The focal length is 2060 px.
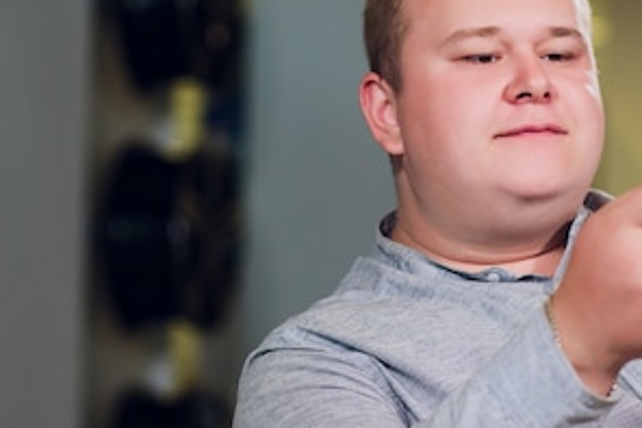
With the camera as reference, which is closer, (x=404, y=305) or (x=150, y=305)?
(x=404, y=305)

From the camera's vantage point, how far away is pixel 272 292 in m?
5.91

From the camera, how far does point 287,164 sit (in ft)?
19.1

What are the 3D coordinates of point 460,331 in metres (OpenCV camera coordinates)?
(0.11, 0.10, 1.67)

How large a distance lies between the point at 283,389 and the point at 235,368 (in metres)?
4.57

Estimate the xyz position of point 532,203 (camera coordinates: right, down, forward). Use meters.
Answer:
(0.18, -0.01, 1.71)

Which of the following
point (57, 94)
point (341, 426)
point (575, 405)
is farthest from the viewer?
point (57, 94)

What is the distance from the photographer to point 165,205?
190 inches

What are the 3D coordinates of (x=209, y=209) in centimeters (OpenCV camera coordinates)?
(-29, -1, 526)

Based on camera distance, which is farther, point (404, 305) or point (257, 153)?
point (257, 153)

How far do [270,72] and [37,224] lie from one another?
5.60 feet

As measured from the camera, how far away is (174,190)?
4.88m

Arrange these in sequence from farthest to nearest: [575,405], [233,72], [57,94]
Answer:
[233,72] > [57,94] > [575,405]

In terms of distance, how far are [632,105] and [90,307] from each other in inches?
131

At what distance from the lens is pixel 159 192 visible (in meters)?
4.83

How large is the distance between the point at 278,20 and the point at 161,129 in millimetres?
726

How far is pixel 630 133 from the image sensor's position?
7.56 meters

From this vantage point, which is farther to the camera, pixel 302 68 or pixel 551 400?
pixel 302 68

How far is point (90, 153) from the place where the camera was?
4891 millimetres

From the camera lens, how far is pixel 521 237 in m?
1.77

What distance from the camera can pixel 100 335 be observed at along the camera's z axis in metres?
4.88

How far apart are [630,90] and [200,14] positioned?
9.56 feet

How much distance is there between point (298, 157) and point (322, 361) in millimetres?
4196
